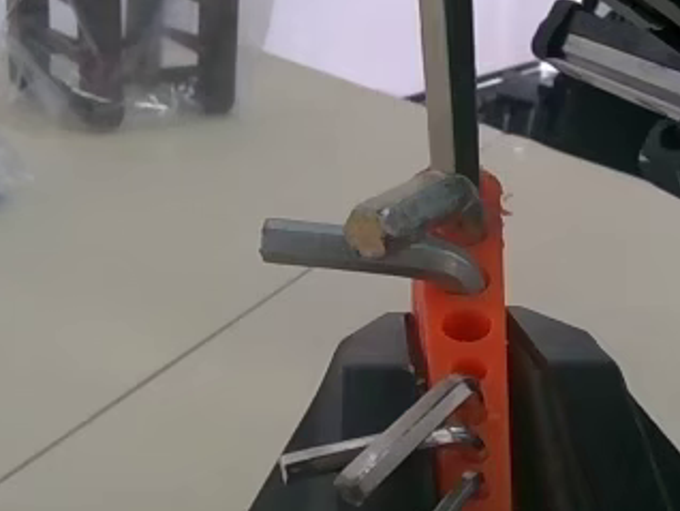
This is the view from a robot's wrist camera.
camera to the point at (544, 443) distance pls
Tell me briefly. The point at (544, 443) is at a depth of 0.070 m.
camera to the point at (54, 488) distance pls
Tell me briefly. The point at (54, 488) is at a depth of 0.319 m.
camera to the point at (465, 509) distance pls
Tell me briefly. The point at (465, 509) is at a depth of 0.071 m.
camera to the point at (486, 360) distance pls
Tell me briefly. The point at (486, 360) is at a depth of 0.076 m.
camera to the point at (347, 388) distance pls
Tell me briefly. The point at (347, 388) is at a depth of 0.075 m.
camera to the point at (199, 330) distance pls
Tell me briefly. The point at (199, 330) is at a depth of 0.421 m.
